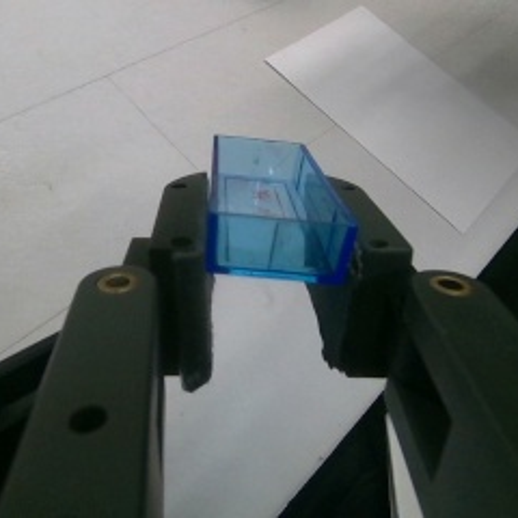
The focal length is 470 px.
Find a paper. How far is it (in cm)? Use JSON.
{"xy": [434, 134], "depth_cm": 27.5}
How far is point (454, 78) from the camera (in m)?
0.306
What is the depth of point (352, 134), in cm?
25.9
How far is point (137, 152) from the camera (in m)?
0.220
